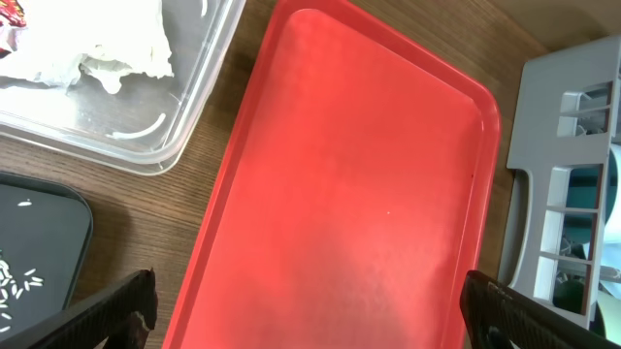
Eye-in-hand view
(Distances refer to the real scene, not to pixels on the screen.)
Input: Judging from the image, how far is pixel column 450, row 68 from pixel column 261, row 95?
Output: ~0.222 m.
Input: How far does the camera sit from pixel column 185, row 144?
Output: ~0.253 m.
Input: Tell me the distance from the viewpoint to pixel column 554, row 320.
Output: ~0.064 m.
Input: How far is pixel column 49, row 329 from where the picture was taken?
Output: ~0.061 m.
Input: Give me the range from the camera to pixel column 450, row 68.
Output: ~0.354 m.
